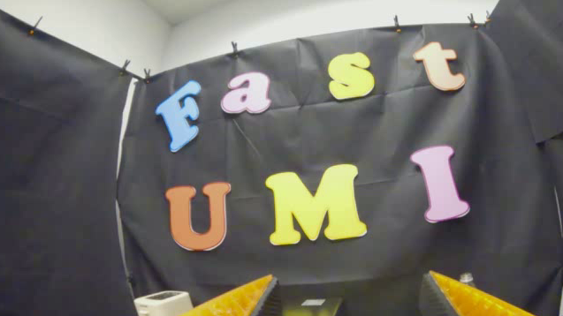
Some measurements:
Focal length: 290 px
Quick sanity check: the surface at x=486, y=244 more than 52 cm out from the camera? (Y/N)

Y

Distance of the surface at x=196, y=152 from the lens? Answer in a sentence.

The picture puts the surface at x=196, y=152 at a depth of 123.0 cm.

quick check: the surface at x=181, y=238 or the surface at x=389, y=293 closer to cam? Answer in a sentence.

Of the surface at x=181, y=238 and the surface at x=389, y=293, the camera is closer to the surface at x=389, y=293.

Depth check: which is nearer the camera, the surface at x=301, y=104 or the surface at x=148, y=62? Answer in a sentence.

Depth-wise, of the surface at x=301, y=104 and the surface at x=148, y=62, the nearer is the surface at x=301, y=104.

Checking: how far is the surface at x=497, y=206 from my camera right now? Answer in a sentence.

The z-distance from the camera to the surface at x=497, y=206 is 79.7 cm.

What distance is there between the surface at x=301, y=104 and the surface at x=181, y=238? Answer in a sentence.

The surface at x=181, y=238 lies at a distance from the surface at x=301, y=104 of about 82.7 cm.

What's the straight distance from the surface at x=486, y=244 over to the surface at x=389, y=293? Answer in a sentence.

The distance from the surface at x=486, y=244 to the surface at x=389, y=293 is 40.7 cm.

